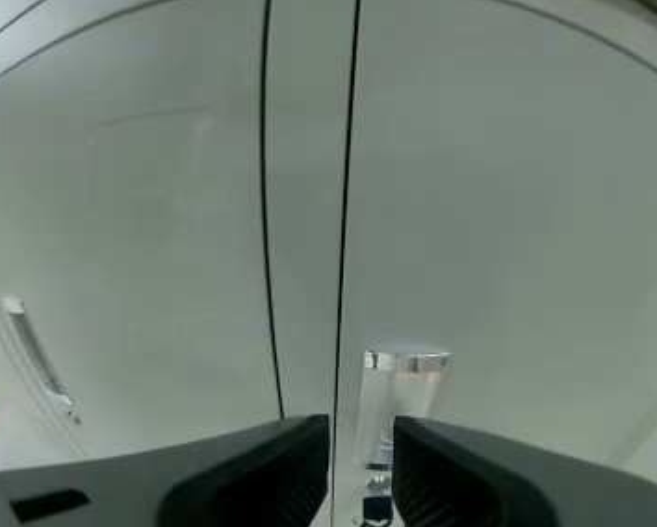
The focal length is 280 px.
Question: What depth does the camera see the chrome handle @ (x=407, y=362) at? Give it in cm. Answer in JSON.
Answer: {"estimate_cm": 13.0}

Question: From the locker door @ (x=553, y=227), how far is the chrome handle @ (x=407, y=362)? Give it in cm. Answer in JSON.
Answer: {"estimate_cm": 9.3}

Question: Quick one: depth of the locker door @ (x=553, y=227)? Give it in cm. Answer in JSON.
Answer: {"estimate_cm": 9.5}

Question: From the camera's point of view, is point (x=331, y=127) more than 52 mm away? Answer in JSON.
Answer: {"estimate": true}

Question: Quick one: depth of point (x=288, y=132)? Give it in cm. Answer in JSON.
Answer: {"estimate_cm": 9.9}

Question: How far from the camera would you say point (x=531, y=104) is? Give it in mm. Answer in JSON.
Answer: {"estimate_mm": 80}

